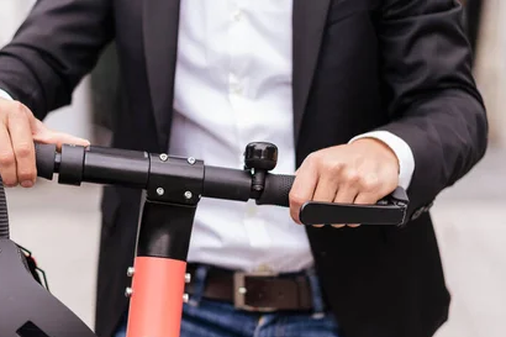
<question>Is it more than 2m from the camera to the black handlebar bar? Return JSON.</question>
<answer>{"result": false}</answer>
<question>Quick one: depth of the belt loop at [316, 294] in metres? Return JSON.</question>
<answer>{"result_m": 1.70}</answer>
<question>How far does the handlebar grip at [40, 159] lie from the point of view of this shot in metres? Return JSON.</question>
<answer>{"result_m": 1.35}</answer>
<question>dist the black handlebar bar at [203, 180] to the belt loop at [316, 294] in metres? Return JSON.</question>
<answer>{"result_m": 0.40}</answer>
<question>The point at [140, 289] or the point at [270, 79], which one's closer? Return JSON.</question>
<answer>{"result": "point at [140, 289]"}</answer>
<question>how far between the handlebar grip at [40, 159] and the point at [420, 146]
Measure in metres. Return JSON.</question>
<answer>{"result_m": 0.39}</answer>
